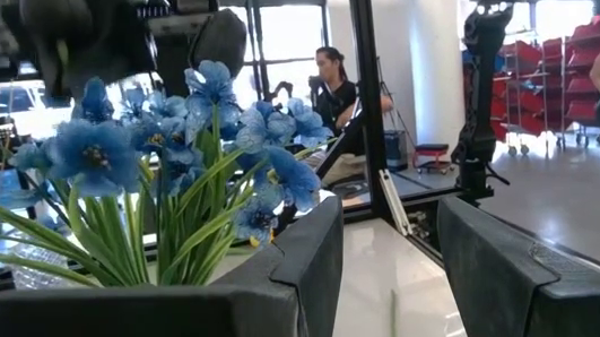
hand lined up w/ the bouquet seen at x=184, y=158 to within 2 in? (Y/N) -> N
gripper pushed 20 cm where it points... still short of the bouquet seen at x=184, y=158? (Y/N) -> N
